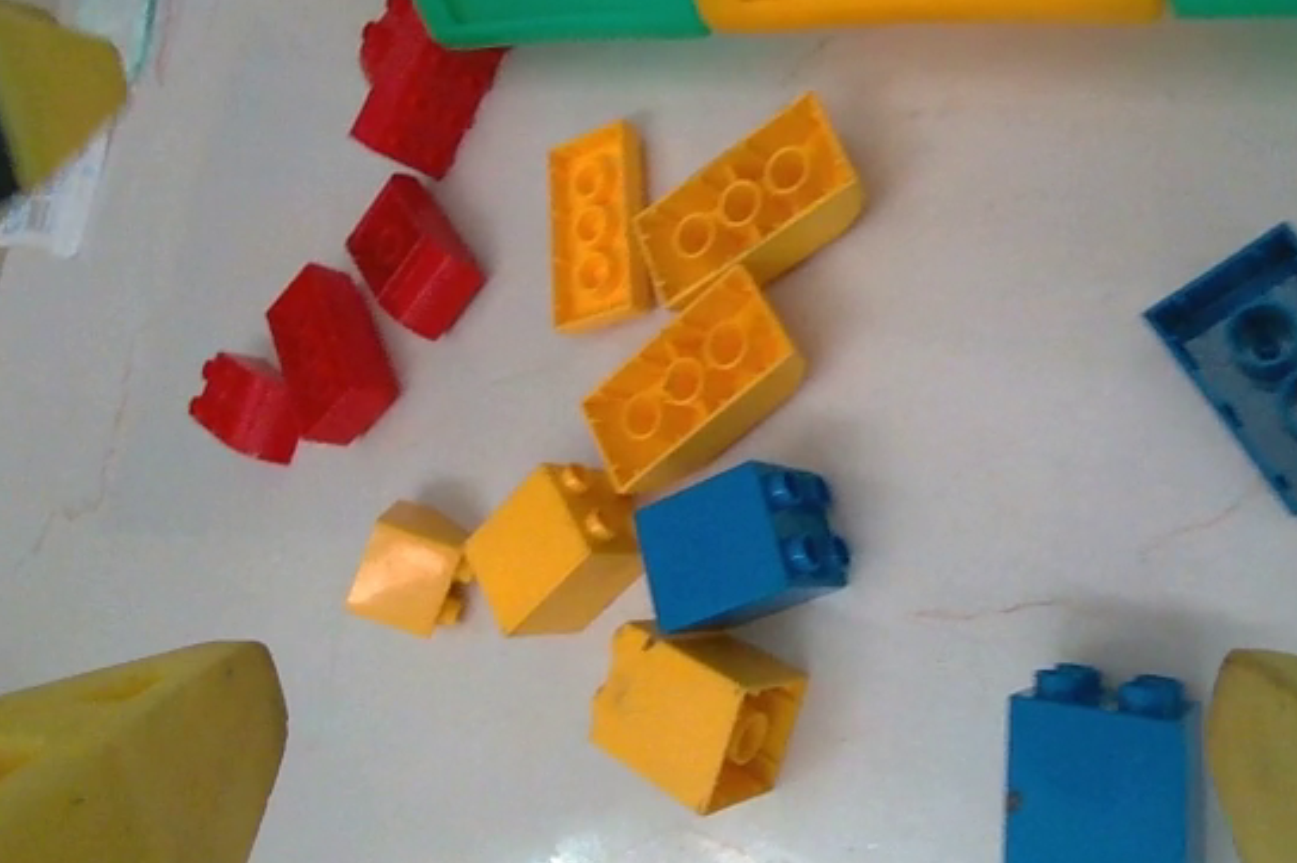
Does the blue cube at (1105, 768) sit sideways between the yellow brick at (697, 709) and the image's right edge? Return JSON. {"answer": "yes"}
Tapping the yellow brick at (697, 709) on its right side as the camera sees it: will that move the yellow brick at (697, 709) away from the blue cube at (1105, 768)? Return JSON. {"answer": "yes"}
